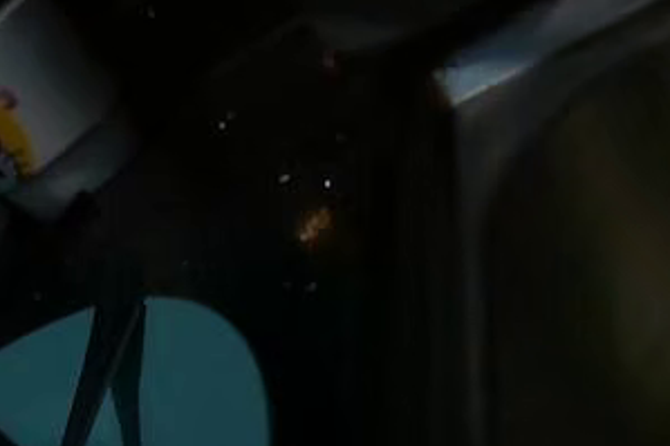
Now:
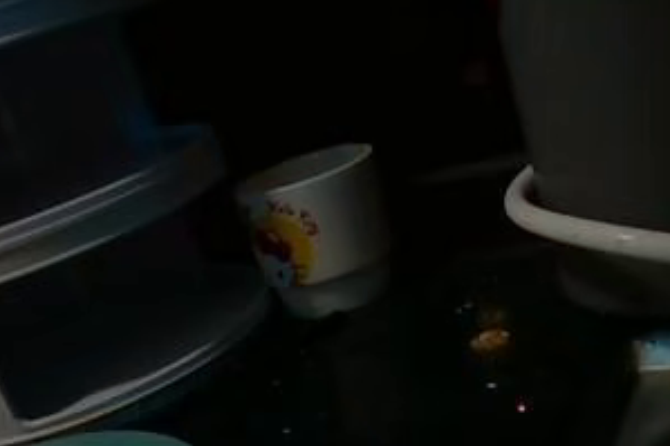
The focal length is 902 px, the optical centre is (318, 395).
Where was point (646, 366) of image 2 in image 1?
[458, 97]
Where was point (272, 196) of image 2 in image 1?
out of view
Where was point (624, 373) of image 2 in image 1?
[434, 113]
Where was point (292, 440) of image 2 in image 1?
hidden
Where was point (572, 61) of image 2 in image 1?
out of view
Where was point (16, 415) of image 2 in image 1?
out of view
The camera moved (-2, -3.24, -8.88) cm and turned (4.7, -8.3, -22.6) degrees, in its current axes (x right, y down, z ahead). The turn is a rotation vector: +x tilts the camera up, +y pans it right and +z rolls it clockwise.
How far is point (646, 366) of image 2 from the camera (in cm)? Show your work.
Same point in image 1: (458, 97)
Lens distortion: small
With the camera's turn undone = (458, 97) rotated by (-4.7, 8.3, 22.6) degrees = (682, 268)
Disparity in y = 268 − 366 = -98 px
Pixels from centre = 268 − 395 = -127 px
Depth = (focal length × move down − pixels from centre × move ahead) / disparity = (902 × (-3.24) − (-127) × (-8.88)) / (-98) = (-2922.48 − 1127.76) / (-98) = -4050.24 / (-98) = 41.3 cm
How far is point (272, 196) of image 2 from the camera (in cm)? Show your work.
Same point in image 1: out of view, so can't triangulate
Estimated depth ≈ 48.7 cm
